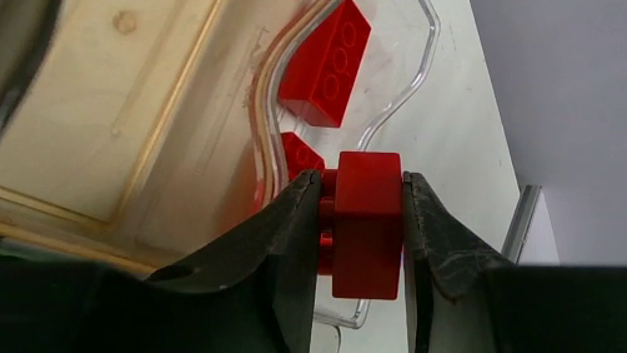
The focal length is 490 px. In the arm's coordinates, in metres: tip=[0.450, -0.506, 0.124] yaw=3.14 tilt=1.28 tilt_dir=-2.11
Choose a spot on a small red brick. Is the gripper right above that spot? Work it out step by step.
Small red brick: at (368, 223)
Spot straight below the gripper: (168, 178)
Gap right in the image ≈ -0.017 m, ignoring height (the point only appears right of the landing spot because of the viewpoint)
Gap up in the image ≈ -0.010 m
Image right, in the arm's axes = (cos(yaw), sin(yaw)) = (cos(3.14), sin(3.14)) = (-1.000, 0.002)
Image up, in the arm's axes = (-sin(yaw), cos(yaw)) = (-0.002, -1.000)
Move = gap right × image right + gap up × image up = -0.017 × (-1.000, 0.002) + (-0.010) × (-0.002, -1.000) = (0.017, 0.010) m
Target = tip + move = (0.450, -0.506) + (0.017, 0.010) = (0.467, -0.496) m
Length of the move = √(0.017² + 0.010²) = 0.01972 m
Lined up (within 0.02 m)? 0.01972 < 0.02, so yes
